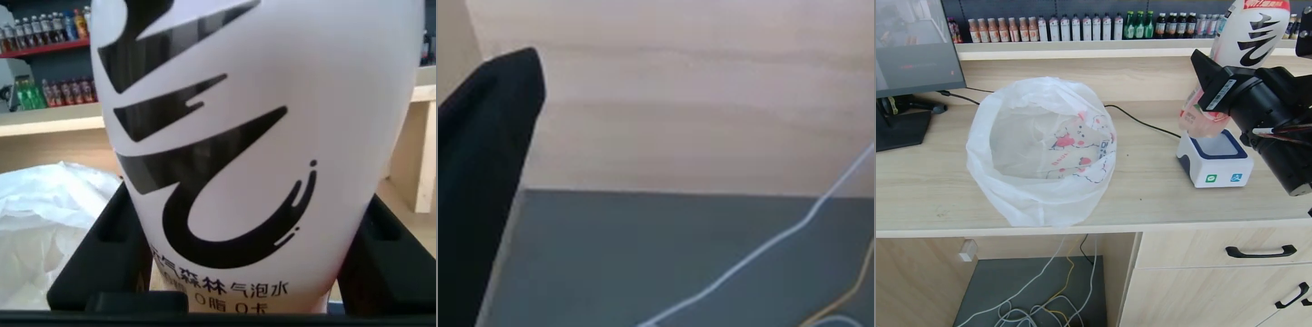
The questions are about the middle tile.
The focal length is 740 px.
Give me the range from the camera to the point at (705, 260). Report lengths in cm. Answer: 116.0 cm
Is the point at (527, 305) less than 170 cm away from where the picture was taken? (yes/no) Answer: yes
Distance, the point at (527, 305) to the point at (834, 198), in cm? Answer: 47.5 cm
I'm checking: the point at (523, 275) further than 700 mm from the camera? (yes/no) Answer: yes
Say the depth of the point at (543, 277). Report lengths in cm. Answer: 116.6 cm
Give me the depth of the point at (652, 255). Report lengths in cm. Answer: 117.4 cm
